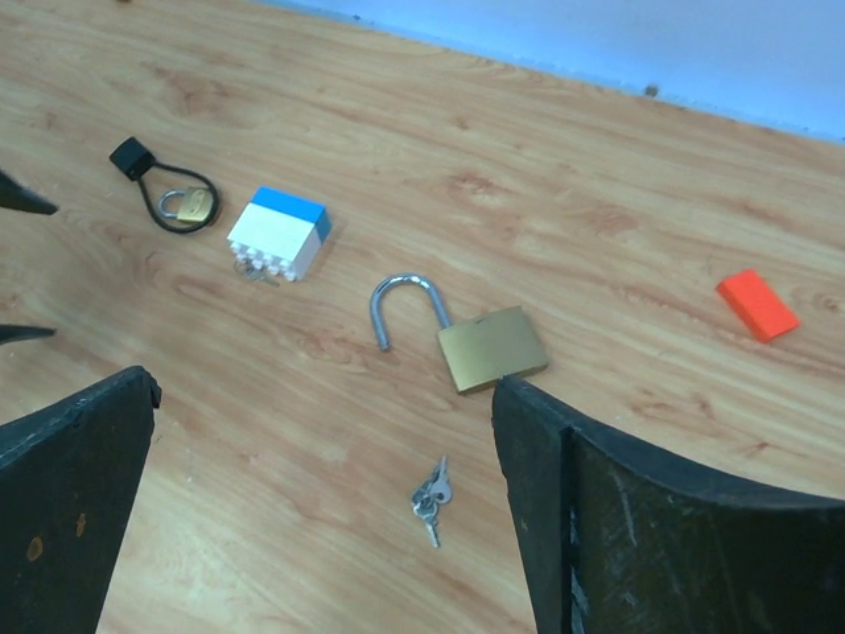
To group a napkin with the orange block near (759, 309), which side of the photo, right or left, should it be placed on? right
Should I tell a person facing the camera to turn to their right from the brass padlock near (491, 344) to find the orange block near (759, 309)? no
